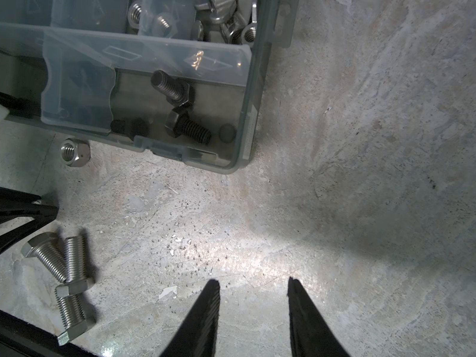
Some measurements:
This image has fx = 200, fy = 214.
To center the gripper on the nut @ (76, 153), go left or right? left
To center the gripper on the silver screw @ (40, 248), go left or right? left
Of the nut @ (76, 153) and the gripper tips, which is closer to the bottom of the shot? the gripper tips
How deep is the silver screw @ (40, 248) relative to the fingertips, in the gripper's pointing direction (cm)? 8.7
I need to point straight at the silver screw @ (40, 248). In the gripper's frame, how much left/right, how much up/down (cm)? left by 20.7, down by 6.1
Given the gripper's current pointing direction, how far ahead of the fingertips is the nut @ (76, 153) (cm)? 12.3
